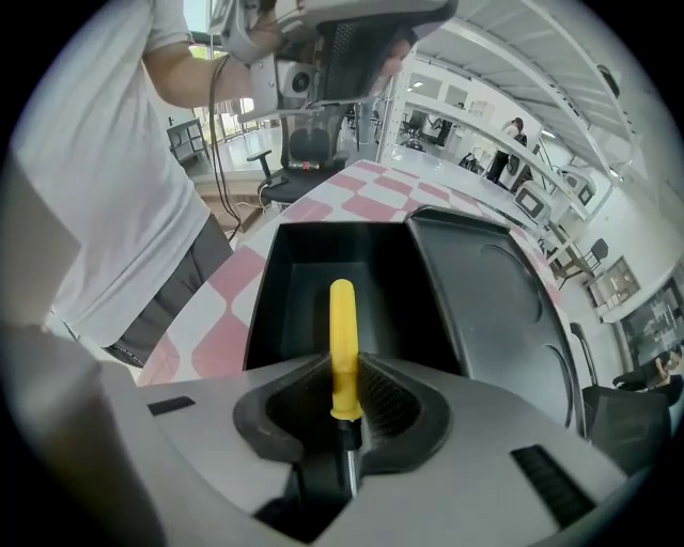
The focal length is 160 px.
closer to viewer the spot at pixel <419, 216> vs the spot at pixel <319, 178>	The spot at pixel <419, 216>.
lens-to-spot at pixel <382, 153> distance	824 millimetres.
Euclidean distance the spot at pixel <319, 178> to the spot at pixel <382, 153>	436 millimetres.
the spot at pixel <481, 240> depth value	135 millimetres.
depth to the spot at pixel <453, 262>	114 millimetres.
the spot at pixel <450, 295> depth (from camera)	97 millimetres.
